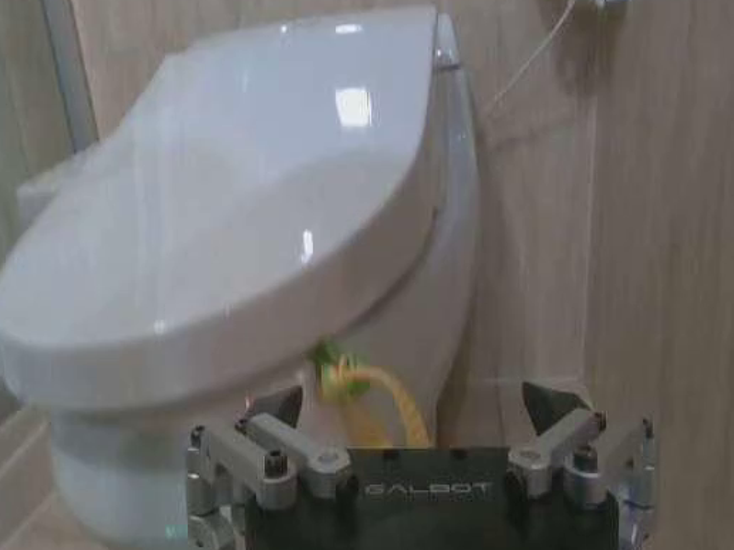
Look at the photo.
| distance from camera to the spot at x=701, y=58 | 49 cm |
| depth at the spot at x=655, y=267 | 62 cm |
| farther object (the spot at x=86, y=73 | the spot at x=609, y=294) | the spot at x=86, y=73 |
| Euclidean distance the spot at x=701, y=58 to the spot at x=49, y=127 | 116 cm |
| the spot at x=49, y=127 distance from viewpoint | 99 cm |
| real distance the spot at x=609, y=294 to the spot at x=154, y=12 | 94 cm |
